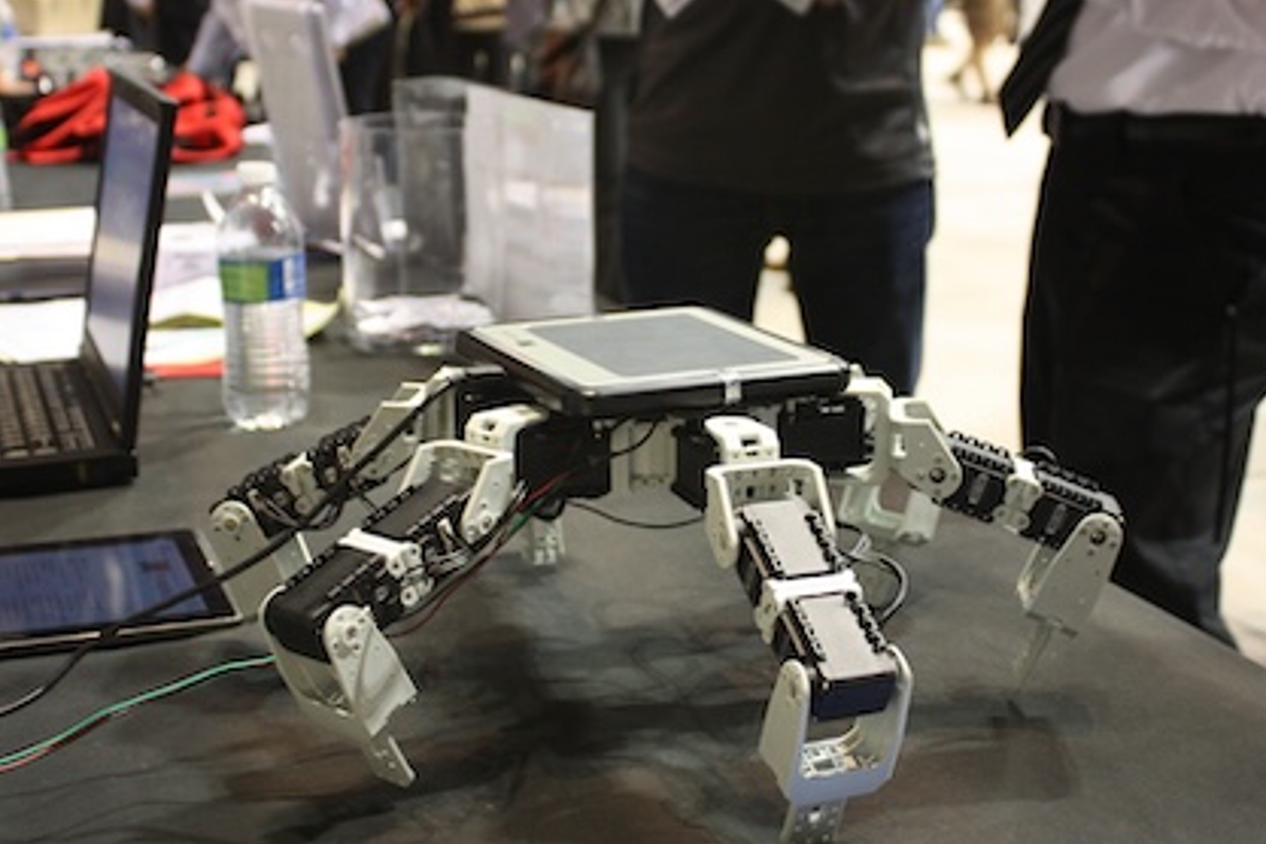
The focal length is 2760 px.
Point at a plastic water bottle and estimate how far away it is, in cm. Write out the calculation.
Location: (262, 305)
Opposite edges: (259, 162), (268, 429)
Apparent span = sqrt((268 - 259)**2 + (429 - 162)**2) = 267 px
True span ~ 19.9 cm
Depth = focal length * true span / apparent span = 2760 * 19.9 / 267 = 205.7 cm
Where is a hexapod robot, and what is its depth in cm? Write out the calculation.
Location: (684, 444)
Opposite edges: (211, 517), (1121, 535)
Apparent span = sqrt((1121 - 211)**2 + (535 - 517)**2) = 910 px
True span ~ 49.4 cm
Depth = focal length * true span / apparent span = 2760 * 49.4 / 910 = 149.8 cm
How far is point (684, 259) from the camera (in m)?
2.701
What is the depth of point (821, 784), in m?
1.399
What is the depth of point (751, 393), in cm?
150.3
